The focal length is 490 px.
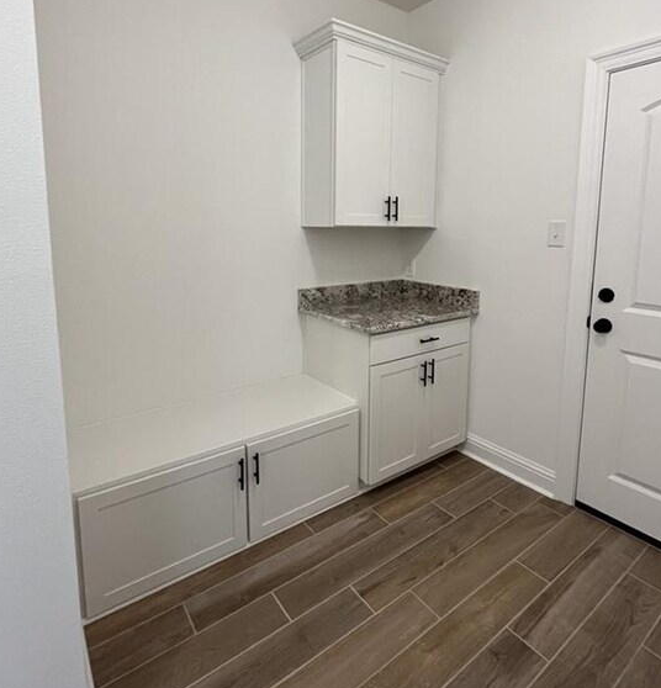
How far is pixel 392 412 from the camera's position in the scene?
2.46 meters

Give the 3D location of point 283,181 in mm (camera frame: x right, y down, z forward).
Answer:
(-247, -850, 2586)

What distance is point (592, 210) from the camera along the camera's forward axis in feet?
7.01

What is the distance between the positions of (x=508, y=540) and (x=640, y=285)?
3.99 ft

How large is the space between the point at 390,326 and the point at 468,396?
2.73 ft

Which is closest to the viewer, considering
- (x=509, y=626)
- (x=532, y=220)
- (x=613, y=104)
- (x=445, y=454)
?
(x=509, y=626)

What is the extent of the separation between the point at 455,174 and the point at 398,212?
0.41 meters

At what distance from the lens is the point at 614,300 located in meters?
2.11

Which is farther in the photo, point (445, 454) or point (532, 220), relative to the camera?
point (445, 454)

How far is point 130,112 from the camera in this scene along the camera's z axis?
2.10m

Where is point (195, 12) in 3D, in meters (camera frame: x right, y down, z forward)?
(-0.60, -1.47, 2.20)

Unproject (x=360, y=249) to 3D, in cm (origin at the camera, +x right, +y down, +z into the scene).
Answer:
(18, -57, 299)

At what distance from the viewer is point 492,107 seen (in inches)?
99.3

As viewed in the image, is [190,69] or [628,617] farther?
[190,69]

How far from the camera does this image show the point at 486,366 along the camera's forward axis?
274cm

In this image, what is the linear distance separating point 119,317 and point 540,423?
2.10 metres

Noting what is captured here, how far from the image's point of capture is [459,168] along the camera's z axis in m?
2.73

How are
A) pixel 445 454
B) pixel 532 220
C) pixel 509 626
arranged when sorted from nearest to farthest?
pixel 509 626
pixel 532 220
pixel 445 454

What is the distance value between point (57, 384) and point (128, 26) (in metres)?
1.73

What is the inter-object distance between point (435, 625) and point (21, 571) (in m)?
1.29

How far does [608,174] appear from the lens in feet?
6.80

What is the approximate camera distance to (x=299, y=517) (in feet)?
7.38

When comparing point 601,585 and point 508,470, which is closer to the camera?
point 601,585
